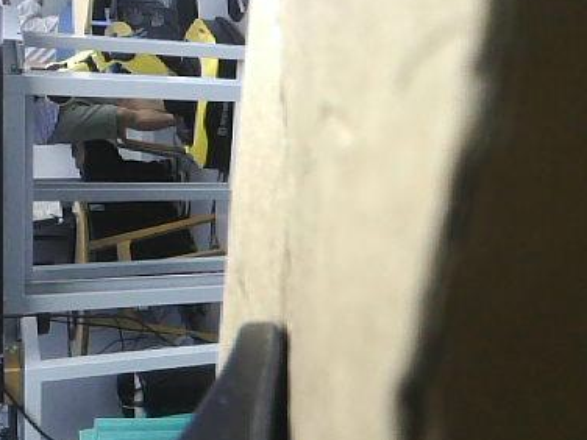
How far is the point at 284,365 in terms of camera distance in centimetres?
10.3

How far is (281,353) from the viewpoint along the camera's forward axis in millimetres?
105

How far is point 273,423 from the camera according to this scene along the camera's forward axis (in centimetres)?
9.0

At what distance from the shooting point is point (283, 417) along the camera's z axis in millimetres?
95
